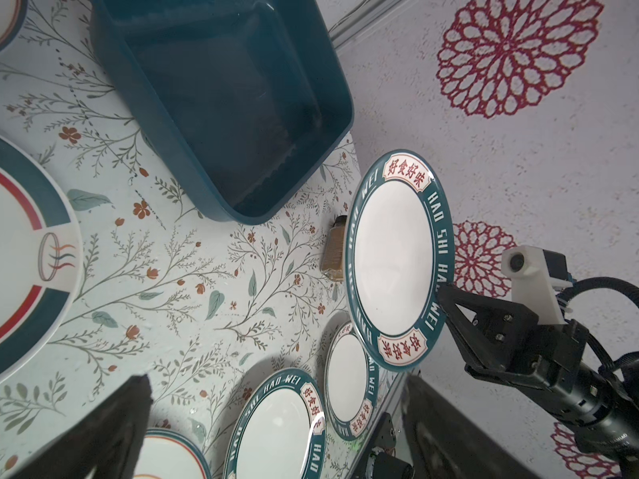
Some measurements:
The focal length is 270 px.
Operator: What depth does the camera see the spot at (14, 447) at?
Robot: 15.6 centimetres
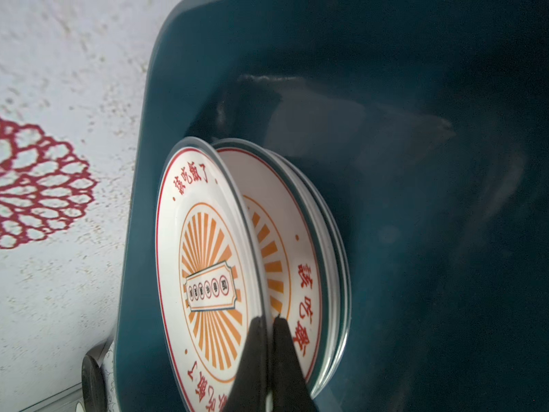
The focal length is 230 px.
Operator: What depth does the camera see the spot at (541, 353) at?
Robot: 9.9 centimetres
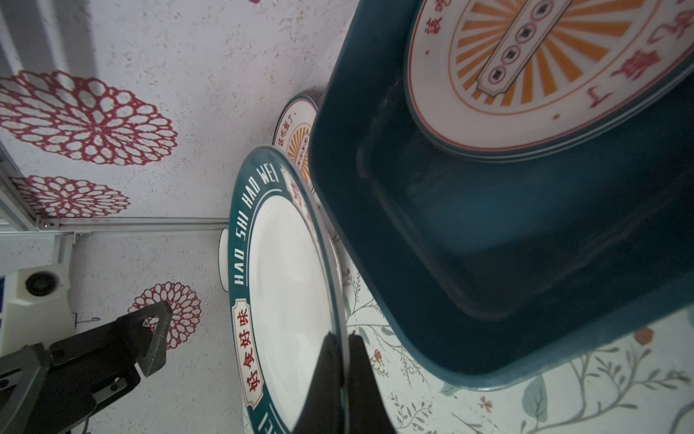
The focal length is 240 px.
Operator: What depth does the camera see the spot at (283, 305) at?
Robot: 16.8 centimetres
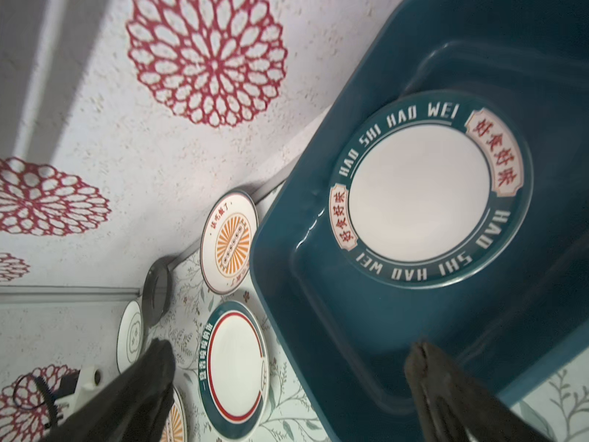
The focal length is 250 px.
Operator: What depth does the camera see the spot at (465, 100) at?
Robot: 22.1 centimetres
